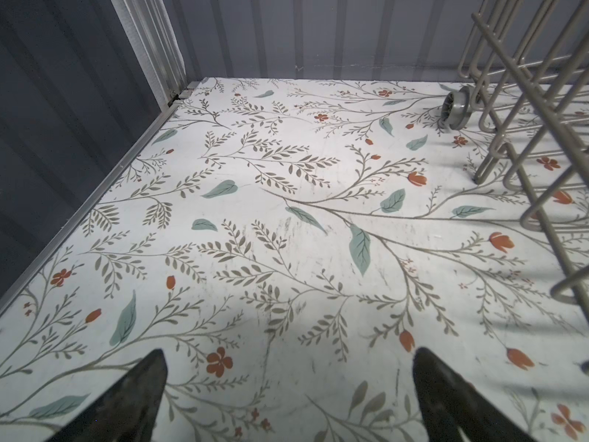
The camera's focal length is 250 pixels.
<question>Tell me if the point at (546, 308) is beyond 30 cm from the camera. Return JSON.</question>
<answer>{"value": false}</answer>
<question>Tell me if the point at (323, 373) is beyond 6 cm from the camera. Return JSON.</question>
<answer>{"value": true}</answer>
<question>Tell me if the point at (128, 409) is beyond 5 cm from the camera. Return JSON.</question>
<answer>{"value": true}</answer>
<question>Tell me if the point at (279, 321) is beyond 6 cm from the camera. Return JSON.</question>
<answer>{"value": true}</answer>
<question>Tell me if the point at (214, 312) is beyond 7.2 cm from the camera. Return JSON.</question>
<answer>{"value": true}</answer>
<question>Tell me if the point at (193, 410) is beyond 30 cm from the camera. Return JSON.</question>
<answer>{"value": false}</answer>
